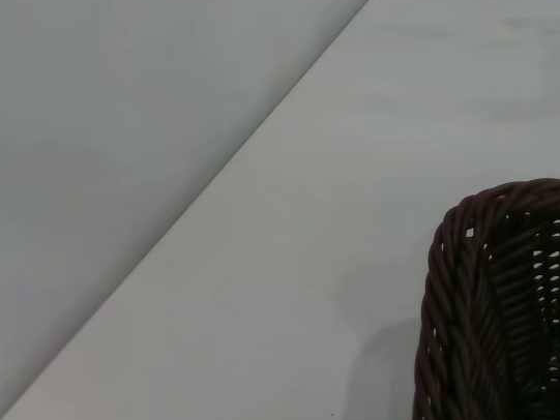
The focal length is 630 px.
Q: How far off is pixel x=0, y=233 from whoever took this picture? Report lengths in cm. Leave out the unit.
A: 30.2
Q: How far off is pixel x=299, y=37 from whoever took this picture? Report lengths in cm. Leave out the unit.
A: 50.9
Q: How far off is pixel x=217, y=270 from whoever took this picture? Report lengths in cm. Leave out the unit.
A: 38.7
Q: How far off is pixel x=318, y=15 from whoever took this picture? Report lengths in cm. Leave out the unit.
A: 52.3
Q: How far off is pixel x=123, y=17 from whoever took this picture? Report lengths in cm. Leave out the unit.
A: 33.0
